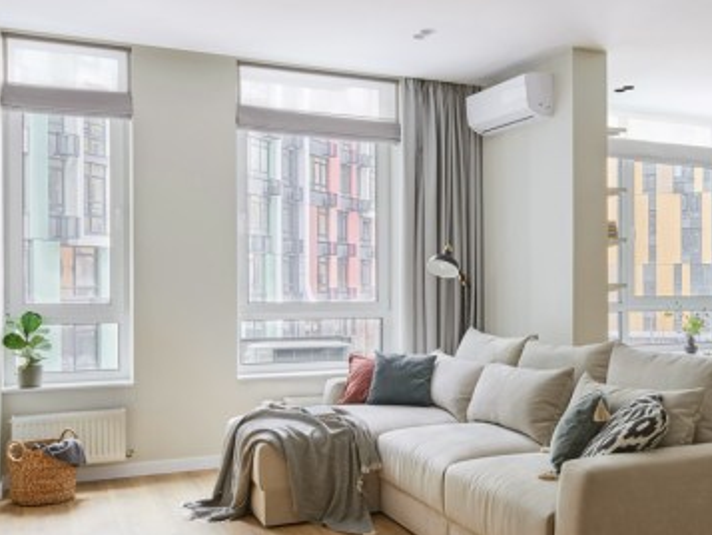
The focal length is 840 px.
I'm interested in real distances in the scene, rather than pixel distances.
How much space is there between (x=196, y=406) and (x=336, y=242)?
145 centimetres

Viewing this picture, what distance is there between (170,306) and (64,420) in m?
0.90

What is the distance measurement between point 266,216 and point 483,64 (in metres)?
1.78

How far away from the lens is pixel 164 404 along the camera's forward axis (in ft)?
17.9

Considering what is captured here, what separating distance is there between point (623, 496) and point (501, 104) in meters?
3.34

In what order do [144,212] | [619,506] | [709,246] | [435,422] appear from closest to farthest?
1. [619,506]
2. [435,422]
3. [144,212]
4. [709,246]

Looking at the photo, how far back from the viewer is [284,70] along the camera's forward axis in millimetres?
5824

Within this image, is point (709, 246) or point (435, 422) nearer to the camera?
point (435, 422)

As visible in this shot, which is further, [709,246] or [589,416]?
[709,246]

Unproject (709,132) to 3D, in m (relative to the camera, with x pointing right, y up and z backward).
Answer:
(3.20, 1.23, -7.38)

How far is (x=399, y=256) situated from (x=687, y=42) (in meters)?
2.37

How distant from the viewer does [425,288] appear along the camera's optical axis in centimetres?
590

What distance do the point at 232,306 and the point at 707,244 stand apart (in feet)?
14.5

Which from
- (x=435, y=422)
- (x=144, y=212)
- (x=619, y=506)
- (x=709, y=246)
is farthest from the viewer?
(x=709, y=246)

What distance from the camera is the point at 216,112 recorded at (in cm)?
558

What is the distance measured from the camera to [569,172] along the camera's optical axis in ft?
16.8

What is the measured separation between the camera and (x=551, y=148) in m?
5.32

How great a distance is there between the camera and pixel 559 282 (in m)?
5.21

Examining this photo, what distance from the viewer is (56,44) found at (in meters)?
5.35

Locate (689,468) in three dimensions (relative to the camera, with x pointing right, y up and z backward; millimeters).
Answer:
(1164, -702, -2824)

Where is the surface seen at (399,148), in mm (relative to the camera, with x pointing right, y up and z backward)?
(319, 844, -6051)

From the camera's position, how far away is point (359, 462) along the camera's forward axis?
14.1ft

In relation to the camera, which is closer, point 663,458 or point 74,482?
point 663,458
